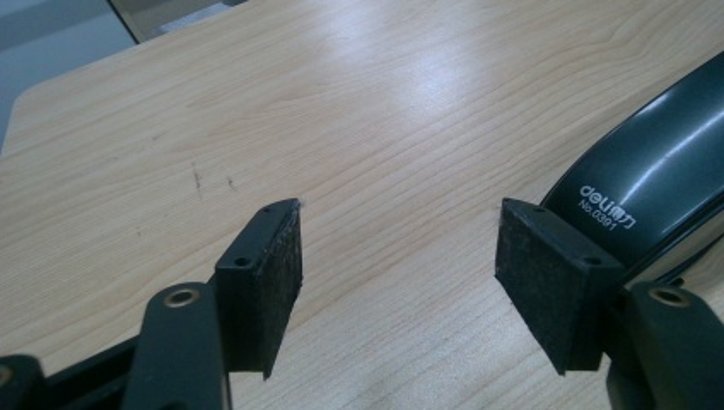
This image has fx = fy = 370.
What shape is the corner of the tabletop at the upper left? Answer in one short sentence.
The corner is rounded.

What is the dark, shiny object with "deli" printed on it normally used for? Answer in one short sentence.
It is normally used to fasten sheets of paper together.

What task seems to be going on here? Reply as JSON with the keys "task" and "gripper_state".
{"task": "possibly getting ready to pick up or move the stapler on the table", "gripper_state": "open and empty"}

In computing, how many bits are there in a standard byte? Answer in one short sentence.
A standard byte has eight bits.

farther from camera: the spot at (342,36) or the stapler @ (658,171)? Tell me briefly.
The spot at (342,36), it's more distant.

